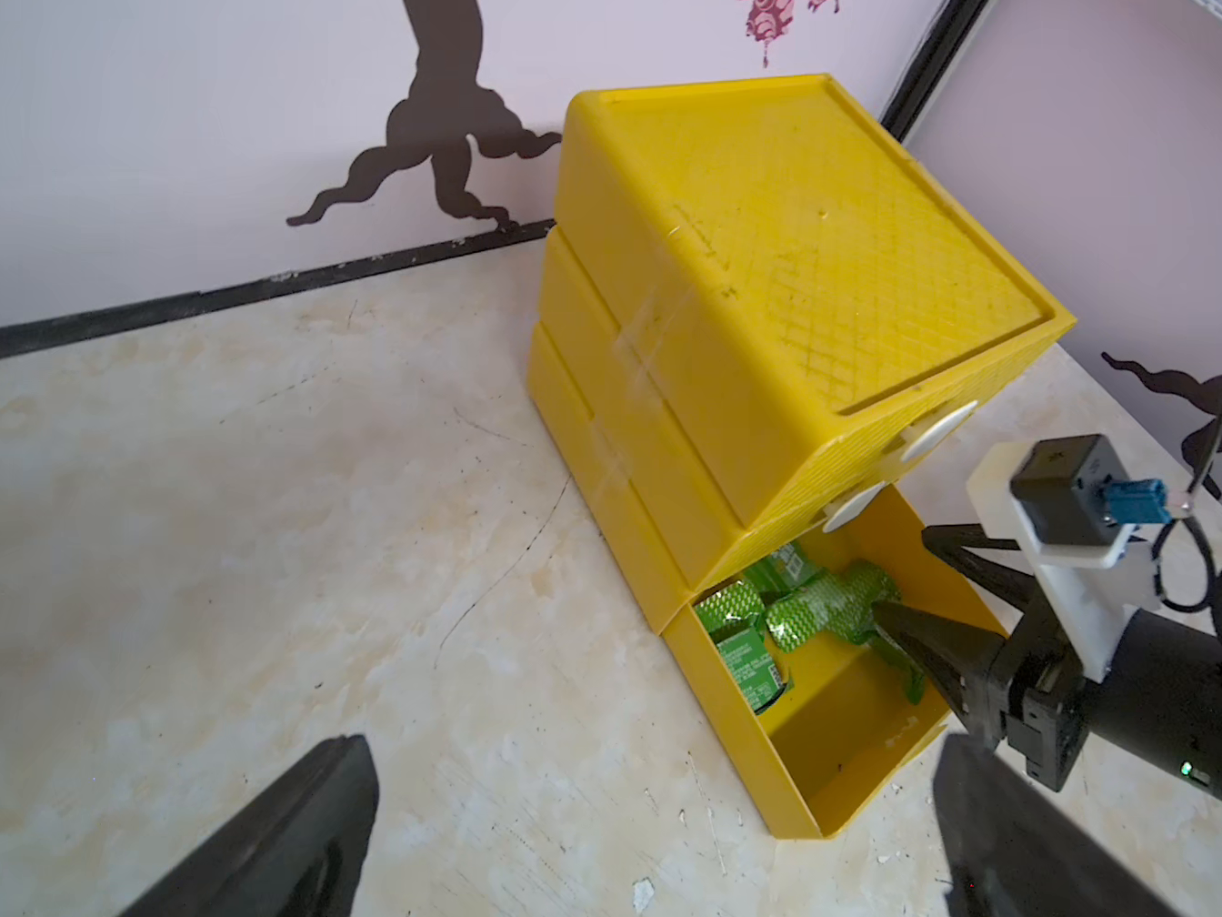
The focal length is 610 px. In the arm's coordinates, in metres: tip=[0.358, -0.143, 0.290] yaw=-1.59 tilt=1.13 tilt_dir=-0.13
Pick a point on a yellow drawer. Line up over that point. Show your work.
Yellow drawer: pixel (818, 307)
Going straight down, the gripper lands at: (516, 875)
Gap right in the picture ≈ 0.089 m
Gap up in the picture ≈ 0.176 m
Picture right, in the arm's axes = (cos(yaw), sin(yaw)) = (cos(-1.59), sin(-1.59)) = (-0.019, -1.000)
Picture up, in the arm's axes = (-sin(yaw), cos(yaw)) = (1.000, -0.019)
Move = gap right × picture right + gap up × picture up = 0.089 × (-0.019, -1.000) + 0.176 × (1.000, -0.019) = (0.174, -0.092) m
New position = tip + move = (0.358, -0.143) + (0.174, -0.092) = (0.532, -0.235) m
Distance to move = √(0.174² + (-0.092)²) = 0.197 m
Lined up before the move (within 0.02 m)? 0.197 ≥ 0.02, so no
